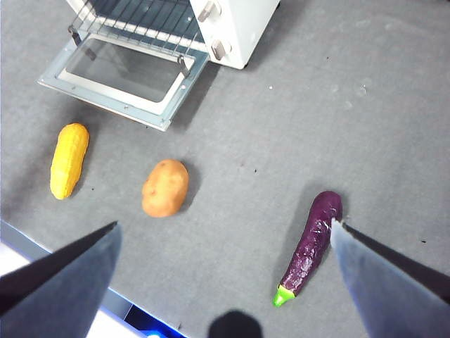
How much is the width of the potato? 6.7 centimeters
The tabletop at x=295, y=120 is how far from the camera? 51.8 centimeters
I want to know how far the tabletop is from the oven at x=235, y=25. 17.2 centimeters
